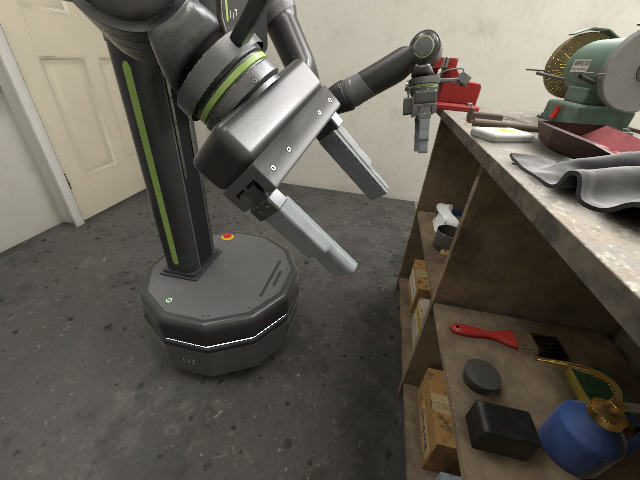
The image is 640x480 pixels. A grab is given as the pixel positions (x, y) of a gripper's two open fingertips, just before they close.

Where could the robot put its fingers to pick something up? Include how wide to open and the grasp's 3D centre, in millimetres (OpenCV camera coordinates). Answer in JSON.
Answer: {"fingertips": [[457, 364], [503, 396]], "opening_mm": 82, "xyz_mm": [292, 256, 530]}

